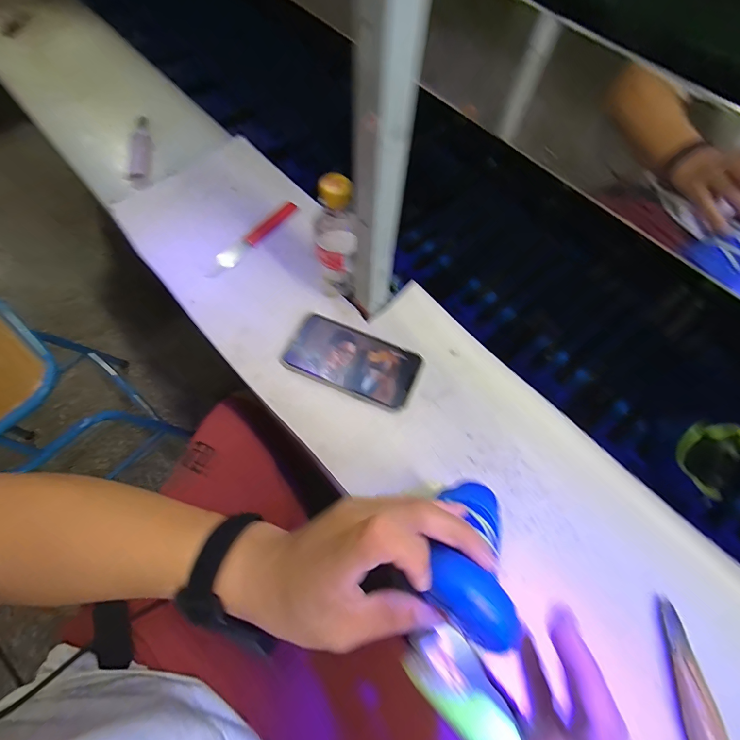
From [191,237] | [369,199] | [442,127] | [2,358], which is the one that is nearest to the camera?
[369,199]

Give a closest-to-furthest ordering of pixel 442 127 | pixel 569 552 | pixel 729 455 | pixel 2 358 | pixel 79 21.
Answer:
pixel 569 552, pixel 729 455, pixel 442 127, pixel 79 21, pixel 2 358

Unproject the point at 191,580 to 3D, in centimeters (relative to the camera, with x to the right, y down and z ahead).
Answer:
(-12.0, 14.2, 25.4)

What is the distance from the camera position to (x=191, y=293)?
19.23 inches

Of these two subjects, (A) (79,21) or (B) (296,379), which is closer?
(B) (296,379)

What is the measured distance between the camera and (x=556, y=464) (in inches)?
16.69

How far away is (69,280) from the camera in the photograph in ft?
4.697

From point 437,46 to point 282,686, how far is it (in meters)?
0.731

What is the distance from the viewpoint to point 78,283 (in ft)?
4.722

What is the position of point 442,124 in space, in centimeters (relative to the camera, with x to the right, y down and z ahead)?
(13.2, -44.6, 68.1)

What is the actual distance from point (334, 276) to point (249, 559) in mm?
350

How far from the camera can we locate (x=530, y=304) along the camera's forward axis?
1.967 feet

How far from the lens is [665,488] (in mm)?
471

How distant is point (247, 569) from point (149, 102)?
830 mm

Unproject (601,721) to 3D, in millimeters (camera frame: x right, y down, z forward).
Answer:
(116, 176, 188)

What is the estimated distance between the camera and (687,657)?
34.0 centimetres

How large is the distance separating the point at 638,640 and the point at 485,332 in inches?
15.66

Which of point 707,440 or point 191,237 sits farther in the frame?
point 191,237

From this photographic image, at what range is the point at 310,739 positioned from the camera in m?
0.447

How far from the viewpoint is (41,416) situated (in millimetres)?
1142

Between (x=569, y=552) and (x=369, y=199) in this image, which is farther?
(x=569, y=552)

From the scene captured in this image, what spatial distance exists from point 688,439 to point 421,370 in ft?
1.110

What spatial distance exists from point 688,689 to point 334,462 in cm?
37.4
